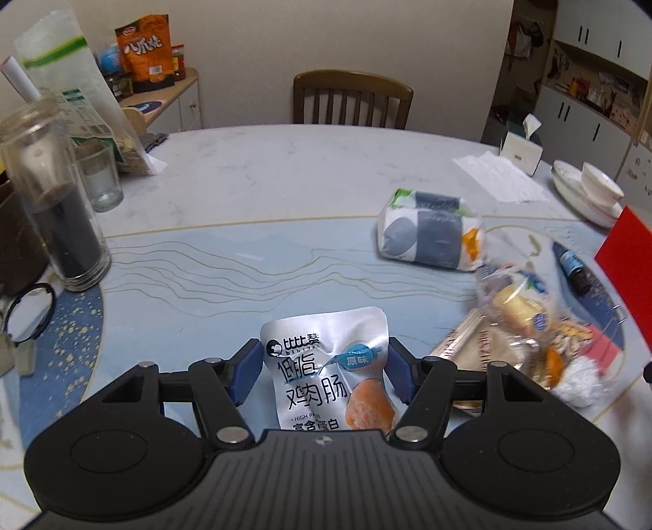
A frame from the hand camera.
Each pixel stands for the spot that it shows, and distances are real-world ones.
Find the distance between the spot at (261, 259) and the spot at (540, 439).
25.5 cm

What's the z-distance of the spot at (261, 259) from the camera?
27.5 cm

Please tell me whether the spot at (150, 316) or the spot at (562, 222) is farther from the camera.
the spot at (562, 222)

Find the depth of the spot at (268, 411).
17.8 cm

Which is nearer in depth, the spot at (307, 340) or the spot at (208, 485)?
the spot at (208, 485)

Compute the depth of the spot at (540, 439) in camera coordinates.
4.8 cm

